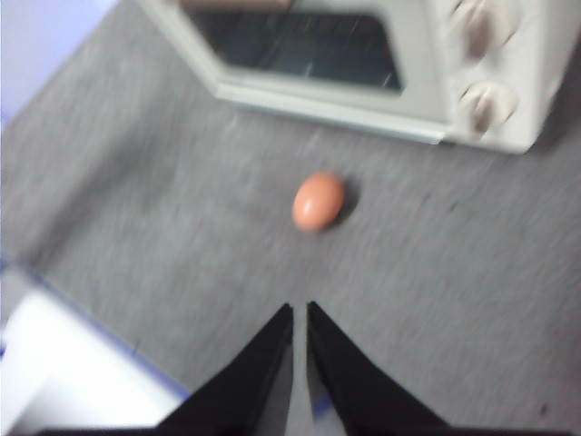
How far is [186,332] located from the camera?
395 mm

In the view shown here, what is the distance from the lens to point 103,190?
21.51 inches

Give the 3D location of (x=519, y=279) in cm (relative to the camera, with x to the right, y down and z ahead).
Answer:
(16.7, 4.7, 31.0)

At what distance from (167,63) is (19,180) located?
11.49 inches

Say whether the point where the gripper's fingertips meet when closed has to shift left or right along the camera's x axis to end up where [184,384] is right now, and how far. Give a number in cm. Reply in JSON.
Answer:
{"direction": "left", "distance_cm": 10.3}

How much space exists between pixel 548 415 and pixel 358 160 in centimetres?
26.3

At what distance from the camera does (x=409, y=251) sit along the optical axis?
352 millimetres

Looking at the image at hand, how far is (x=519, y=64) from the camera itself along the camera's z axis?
25.6cm

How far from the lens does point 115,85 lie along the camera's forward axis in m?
0.664

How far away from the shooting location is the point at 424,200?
0.370 metres

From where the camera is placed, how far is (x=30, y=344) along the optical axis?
461 millimetres

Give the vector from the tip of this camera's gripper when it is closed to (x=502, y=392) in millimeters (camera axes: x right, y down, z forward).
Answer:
(139, 91, 157)

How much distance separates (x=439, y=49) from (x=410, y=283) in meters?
0.179

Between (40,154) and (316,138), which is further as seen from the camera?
(40,154)

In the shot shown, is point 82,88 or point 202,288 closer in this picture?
point 202,288

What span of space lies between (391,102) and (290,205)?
5.55 inches

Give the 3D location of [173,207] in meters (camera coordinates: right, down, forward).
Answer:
(-0.146, -0.011, 0.483)

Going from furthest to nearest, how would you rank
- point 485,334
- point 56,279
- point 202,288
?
point 56,279, point 202,288, point 485,334

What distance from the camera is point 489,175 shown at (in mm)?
359

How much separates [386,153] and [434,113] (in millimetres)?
76

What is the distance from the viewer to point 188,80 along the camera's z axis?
59.8 cm

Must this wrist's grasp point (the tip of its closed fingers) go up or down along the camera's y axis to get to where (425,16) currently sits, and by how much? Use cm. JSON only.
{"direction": "up", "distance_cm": 15.8}

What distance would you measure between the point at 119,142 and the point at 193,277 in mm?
277

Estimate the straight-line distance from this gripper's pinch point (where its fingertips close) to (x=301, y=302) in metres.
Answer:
0.248

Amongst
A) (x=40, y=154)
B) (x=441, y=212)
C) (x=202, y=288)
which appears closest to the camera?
(x=441, y=212)

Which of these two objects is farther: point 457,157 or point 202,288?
point 202,288

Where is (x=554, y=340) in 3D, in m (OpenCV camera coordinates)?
(0.177, 0.085, 0.284)
